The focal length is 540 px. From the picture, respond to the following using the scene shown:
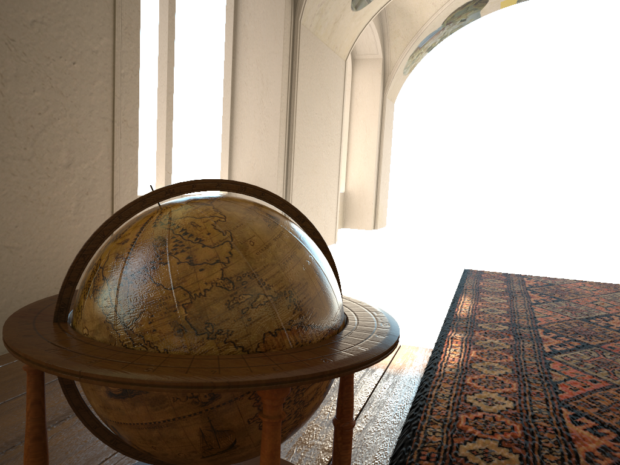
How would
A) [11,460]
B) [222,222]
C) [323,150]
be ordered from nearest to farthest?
[222,222] < [11,460] < [323,150]

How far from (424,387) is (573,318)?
129 inches

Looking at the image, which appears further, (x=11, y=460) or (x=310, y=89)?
(x=310, y=89)

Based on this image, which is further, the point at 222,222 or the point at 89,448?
the point at 89,448

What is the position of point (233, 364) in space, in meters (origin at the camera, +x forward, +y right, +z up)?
(1.35, -0.19, -0.31)

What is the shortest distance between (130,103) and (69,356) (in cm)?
458

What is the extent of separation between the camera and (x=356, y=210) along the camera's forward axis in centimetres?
1692

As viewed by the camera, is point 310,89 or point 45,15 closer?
point 45,15

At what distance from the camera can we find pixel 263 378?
1.28 metres

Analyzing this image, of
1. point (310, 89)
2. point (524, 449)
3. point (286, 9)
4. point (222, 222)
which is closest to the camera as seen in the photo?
point (222, 222)

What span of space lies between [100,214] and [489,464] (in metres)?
3.91

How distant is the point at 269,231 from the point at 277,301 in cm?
24

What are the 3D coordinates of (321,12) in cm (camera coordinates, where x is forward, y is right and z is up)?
(997, 21, 429)

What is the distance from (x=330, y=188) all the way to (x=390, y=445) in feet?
30.3

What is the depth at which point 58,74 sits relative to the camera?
441 centimetres

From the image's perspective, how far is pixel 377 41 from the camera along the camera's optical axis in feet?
51.6

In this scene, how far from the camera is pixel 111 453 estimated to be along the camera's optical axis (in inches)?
109

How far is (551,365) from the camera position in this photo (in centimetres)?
449

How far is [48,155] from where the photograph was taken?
4.38 m

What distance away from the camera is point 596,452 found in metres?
3.01

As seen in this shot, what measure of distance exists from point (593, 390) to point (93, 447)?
341cm

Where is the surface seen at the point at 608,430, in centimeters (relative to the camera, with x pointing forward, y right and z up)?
(329, 183, -115)

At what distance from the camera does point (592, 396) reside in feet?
12.6
